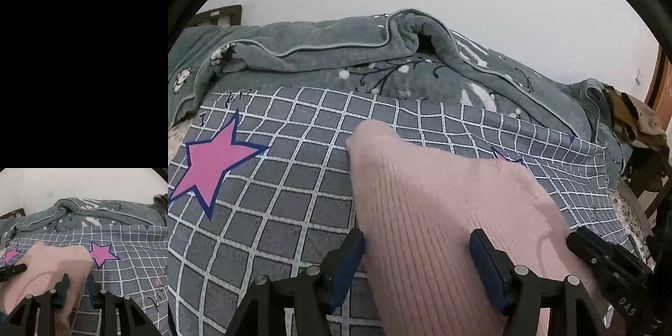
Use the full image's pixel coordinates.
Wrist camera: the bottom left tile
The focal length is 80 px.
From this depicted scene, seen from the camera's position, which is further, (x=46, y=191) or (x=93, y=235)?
(x=46, y=191)

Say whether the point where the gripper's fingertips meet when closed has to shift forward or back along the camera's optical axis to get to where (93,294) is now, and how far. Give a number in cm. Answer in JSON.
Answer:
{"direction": "back", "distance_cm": 5.0}

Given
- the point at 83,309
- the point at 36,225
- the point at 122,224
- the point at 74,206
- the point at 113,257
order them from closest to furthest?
the point at 83,309
the point at 113,257
the point at 122,224
the point at 74,206
the point at 36,225

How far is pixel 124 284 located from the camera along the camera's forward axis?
153mm

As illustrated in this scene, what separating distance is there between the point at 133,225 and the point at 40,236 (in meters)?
0.47

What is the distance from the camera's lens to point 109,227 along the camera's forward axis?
323mm

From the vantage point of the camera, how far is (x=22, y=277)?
125mm

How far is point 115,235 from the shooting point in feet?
1.05

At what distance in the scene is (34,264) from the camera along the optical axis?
0.558 feet

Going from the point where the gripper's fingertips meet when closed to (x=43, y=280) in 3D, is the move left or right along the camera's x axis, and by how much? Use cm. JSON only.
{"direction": "left", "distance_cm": 6.6}

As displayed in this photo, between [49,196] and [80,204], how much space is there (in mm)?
593

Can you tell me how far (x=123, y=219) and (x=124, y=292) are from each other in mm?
314

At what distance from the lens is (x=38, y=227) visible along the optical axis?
0.42m

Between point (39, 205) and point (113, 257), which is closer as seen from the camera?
point (113, 257)

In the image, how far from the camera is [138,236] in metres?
0.28

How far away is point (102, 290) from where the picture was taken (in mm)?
80

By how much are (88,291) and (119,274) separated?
91mm

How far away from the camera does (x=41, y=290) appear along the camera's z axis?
0.11m

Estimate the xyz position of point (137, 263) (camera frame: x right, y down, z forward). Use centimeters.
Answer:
(15.9, 3.1, 19.6)

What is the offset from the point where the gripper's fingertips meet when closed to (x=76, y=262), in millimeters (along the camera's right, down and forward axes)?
(-7, -22, 41)

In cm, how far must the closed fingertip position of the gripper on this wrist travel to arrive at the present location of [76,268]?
2.7

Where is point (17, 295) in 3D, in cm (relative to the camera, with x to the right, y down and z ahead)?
(-11.2, 7.4, 8.4)

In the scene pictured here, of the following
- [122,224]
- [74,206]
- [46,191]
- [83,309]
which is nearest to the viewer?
[83,309]

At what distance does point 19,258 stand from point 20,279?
0.762ft

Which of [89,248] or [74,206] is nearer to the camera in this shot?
[89,248]

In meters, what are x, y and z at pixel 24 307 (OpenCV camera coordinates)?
(-0.055, 0.052, 0.045)

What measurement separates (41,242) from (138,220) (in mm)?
441
